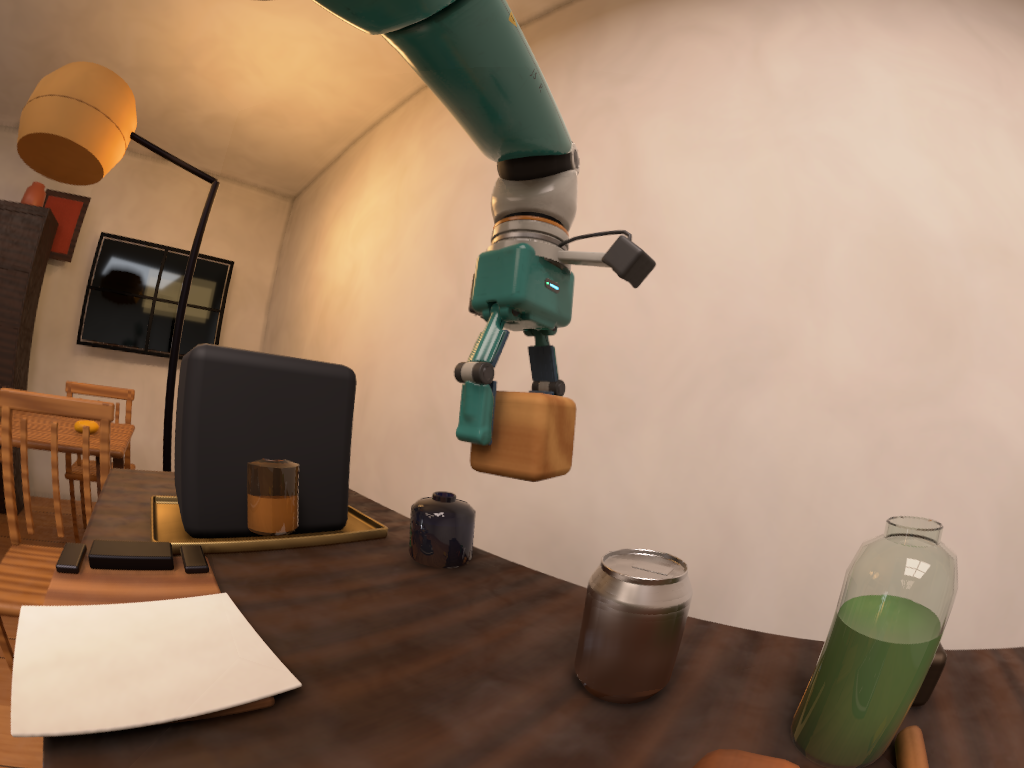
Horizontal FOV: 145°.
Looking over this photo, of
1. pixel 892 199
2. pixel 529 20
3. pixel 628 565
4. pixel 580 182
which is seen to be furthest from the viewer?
pixel 529 20

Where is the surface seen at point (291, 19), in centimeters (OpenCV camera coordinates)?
(-102.6, -169.5, 112.5)

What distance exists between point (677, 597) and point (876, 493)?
2.157 feet

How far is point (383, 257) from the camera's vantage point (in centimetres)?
166.9

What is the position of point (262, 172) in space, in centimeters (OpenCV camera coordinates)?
(-199.6, -169.2, 249.3)

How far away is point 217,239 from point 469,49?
3.472 metres

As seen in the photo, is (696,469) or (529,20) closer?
(696,469)

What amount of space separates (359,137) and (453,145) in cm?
124.1

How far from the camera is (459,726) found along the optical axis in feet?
0.553

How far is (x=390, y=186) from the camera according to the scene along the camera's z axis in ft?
5.728

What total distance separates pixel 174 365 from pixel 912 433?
206.2 cm

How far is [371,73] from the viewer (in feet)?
5.250

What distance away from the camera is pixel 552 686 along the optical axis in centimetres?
21.5

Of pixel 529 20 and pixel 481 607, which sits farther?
pixel 529 20

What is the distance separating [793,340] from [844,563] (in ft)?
1.469

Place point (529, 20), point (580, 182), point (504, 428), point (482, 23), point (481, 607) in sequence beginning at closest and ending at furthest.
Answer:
point (482, 23) < point (504, 428) < point (481, 607) < point (580, 182) < point (529, 20)

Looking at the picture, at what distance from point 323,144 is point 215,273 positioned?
1.279m

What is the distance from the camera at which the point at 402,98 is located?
1.828m

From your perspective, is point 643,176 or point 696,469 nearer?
point 696,469

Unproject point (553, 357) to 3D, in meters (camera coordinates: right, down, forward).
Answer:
(0.033, -0.021, 0.324)

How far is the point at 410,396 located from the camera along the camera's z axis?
4.611ft

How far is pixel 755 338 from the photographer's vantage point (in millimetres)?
704

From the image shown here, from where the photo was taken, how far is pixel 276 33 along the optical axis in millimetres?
1189
